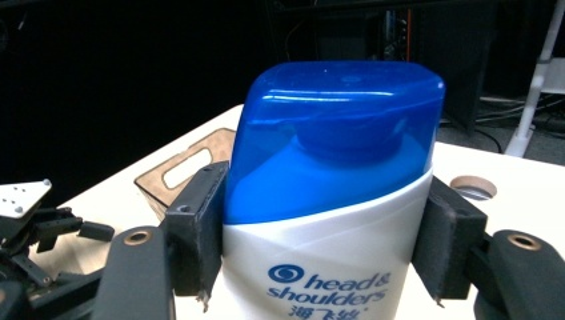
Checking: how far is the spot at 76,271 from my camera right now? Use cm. Looks like 37.4 centimetres.
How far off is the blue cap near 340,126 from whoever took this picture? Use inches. 2.3 inches, roughly.
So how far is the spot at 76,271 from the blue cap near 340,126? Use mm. Close to 447 millimetres.
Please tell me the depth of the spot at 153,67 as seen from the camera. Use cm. The spot at 153,67 sits about 105.9 centimetres away.
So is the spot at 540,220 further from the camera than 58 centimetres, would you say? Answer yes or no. no
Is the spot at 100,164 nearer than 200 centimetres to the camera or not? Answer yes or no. yes
